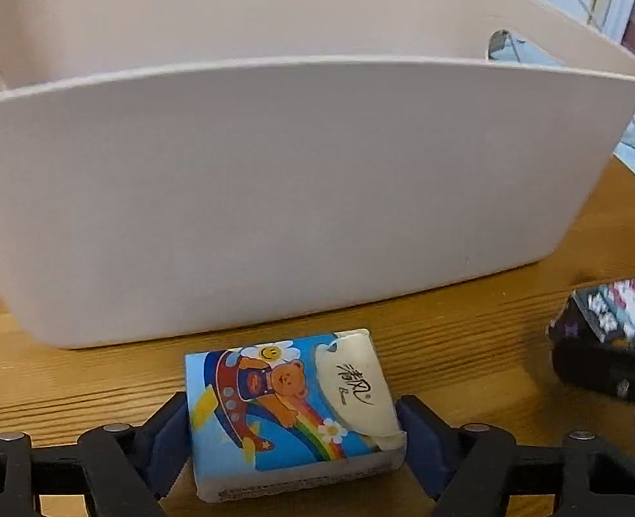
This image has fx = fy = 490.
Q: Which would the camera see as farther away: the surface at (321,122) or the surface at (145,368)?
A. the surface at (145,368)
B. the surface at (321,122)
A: A
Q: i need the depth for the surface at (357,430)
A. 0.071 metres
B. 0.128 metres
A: B
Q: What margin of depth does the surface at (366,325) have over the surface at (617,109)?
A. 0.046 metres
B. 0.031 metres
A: A
